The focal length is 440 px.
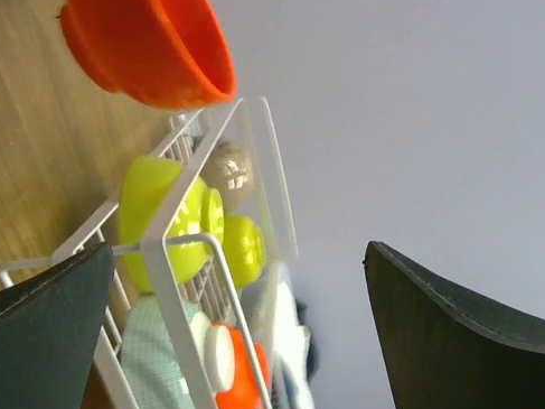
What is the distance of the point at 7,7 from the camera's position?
30.0 centimetres

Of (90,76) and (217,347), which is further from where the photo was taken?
(217,347)

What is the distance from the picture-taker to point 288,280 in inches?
31.87

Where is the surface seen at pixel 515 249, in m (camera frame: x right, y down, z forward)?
(0.414, 0.076, 0.763)

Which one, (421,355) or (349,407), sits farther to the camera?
(349,407)

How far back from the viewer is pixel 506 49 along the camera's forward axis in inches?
25.36

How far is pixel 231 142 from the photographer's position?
22.22 inches

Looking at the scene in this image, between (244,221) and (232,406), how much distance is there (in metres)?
0.262

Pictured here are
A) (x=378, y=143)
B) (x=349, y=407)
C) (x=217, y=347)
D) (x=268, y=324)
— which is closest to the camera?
(x=217, y=347)

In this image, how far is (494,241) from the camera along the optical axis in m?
0.760

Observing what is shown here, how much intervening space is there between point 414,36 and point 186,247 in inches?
19.90

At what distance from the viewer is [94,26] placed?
0.608ft

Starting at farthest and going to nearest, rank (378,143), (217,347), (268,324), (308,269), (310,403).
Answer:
(308,269), (378,143), (310,403), (268,324), (217,347)

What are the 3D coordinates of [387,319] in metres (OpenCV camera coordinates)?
(0.032, 0.032, 0.125)

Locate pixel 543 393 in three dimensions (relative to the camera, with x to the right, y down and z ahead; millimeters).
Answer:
(36, 25, 60)

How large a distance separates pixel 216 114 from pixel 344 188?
0.243m

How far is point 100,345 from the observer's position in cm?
26.7

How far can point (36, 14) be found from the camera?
13.19 inches

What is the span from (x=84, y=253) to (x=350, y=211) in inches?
25.73

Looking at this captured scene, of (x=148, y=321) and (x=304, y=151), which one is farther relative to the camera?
(x=304, y=151)

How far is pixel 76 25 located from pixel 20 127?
0.140m

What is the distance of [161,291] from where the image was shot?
0.246 meters

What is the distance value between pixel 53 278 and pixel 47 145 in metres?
0.256
